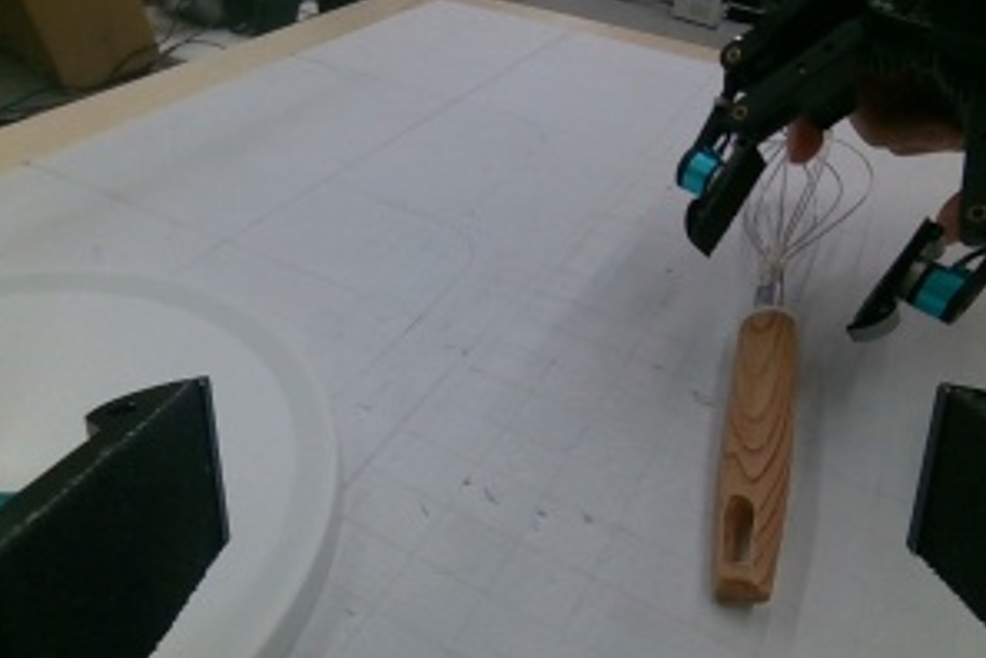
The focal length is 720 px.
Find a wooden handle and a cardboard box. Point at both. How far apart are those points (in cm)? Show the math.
Wooden handle: at (755, 443), depth: about 22.4 cm
Cardboard box: at (61, 18), depth: about 164.8 cm
Gap in the image plane: about 136.4 cm
Depth gap = 164.8 - 22.4 = 142.4 cm
Distance = sqrt(gap in the image plane^2 + depth gap^2) = sqrt(136.4^2 + 142.4^2) = 197.2 cm
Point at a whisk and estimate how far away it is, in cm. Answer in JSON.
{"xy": [805, 197], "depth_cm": 40.1}
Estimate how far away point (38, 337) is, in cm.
24.6
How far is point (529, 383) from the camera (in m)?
0.265
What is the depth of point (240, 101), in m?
0.435
